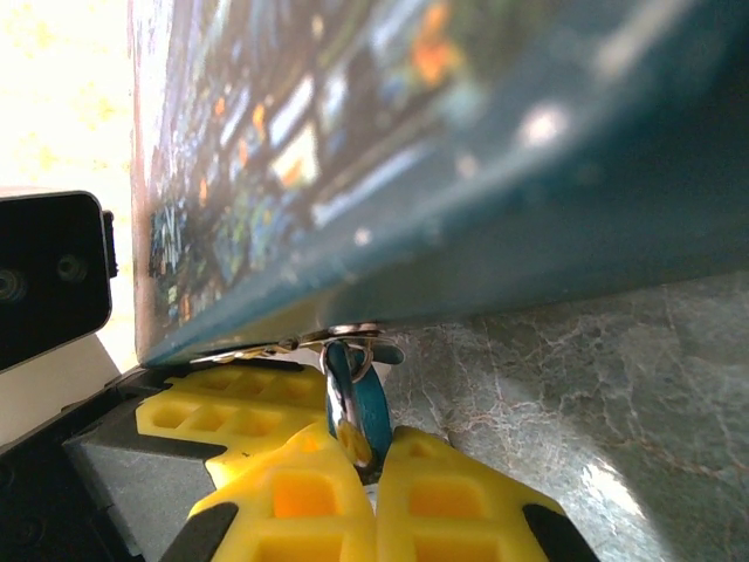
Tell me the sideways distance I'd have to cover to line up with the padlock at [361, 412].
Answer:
left 4 mm
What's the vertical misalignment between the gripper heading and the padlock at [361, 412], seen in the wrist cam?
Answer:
up 13 mm
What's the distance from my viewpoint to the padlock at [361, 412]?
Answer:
roughly 85 mm
